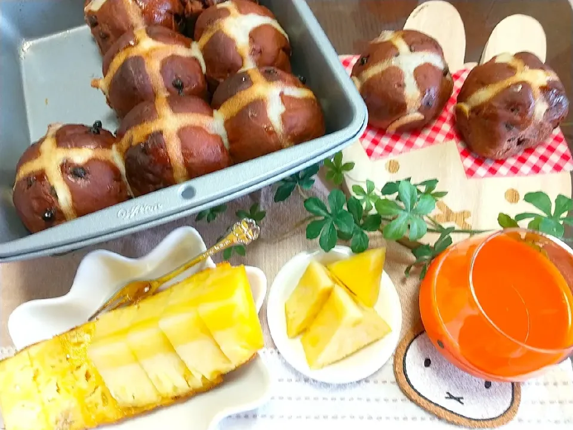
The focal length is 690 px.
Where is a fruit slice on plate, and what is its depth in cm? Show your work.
Position in the image: (160, 350)
Edge pixels: (139, 304), (179, 395)
Apparent size = √((179 − 139)² + (395 − 304)²) = 99 px
Real size ≈ 5.8 cm
Distance = focal length × real size / apparent size = 690 × 5.8 / 99 = 40.4 cm
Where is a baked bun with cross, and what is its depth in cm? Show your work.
Position in the image: (68, 176)
Edge pixels: (16, 208), (116, 147)
Apparent size = √((116 − 16)² + (208 − 147)²) = 117 px
Real size ≈ 7.3 cm
Distance = focal length × real size / apparent size = 690 × 7.3 / 117 = 43.1 cm
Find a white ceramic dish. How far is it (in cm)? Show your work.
Position in the image: (295, 347)
Edge pixels: (273, 284), (387, 359)
Apparent size = √((387 − 273)² + (359 − 284)²) = 136 px
Real size ≈ 8.7 cm
Distance = focal length × real size / apparent size = 690 × 8.7 / 136 = 44.1 cm
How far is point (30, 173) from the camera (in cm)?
42.9
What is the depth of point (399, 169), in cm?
49.5
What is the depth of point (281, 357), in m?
0.44
